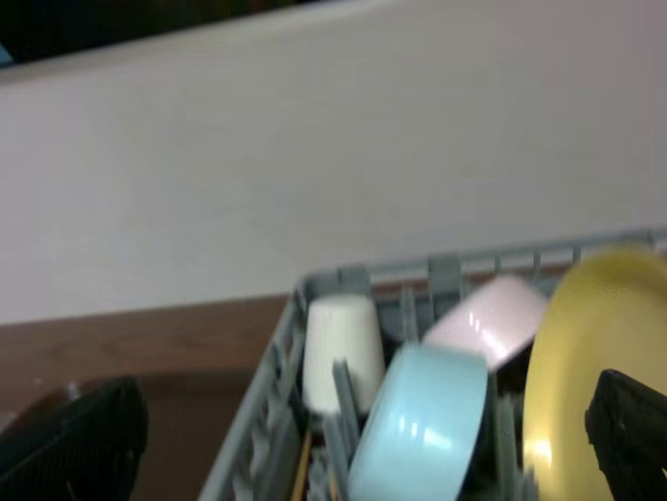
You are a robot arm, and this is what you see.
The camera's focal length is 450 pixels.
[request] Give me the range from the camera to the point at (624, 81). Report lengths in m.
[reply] 0.516 metres.
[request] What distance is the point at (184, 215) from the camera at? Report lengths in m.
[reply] 0.660 metres.
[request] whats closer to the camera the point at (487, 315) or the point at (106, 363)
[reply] The point at (487, 315).
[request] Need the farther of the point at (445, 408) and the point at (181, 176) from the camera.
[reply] The point at (181, 176).
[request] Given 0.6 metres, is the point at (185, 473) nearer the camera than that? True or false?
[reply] True.
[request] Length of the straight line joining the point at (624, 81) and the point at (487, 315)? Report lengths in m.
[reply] 0.399 metres.
